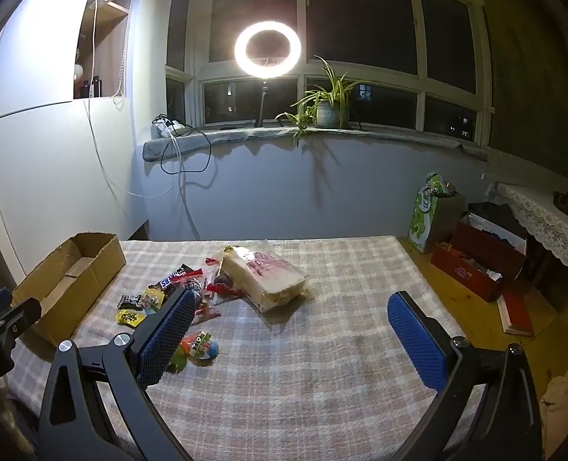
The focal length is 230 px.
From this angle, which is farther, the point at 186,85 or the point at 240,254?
the point at 186,85

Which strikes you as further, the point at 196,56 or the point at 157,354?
the point at 196,56

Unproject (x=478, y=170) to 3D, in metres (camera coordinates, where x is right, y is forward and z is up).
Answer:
(0.904, 0.774, 0.275)

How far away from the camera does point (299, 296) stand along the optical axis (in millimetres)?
333

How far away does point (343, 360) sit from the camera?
23.1 centimetres

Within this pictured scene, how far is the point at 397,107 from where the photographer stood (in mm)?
1355

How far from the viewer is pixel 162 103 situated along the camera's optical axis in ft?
2.885

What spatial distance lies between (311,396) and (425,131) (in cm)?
184.4

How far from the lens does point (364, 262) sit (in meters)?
0.402

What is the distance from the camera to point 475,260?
62.0 cm

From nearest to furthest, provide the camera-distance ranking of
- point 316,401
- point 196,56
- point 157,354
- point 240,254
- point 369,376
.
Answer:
point 157,354 < point 316,401 < point 369,376 < point 240,254 < point 196,56

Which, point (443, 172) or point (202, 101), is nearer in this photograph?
point (443, 172)

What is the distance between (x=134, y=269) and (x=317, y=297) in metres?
0.344

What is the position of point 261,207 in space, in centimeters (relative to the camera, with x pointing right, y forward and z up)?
(-8.3, 86.0, 8.6)

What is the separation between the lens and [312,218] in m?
0.883

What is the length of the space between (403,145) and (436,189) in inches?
8.18

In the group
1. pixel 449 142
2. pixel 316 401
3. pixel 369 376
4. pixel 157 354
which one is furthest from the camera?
pixel 449 142

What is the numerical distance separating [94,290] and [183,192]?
59.9cm

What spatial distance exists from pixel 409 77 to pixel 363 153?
110.6 centimetres

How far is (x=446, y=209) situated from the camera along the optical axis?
2.419 ft

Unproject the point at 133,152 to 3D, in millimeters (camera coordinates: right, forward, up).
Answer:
(-588, 734, 297)

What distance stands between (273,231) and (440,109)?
1.606 meters

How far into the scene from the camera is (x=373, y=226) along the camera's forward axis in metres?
0.900
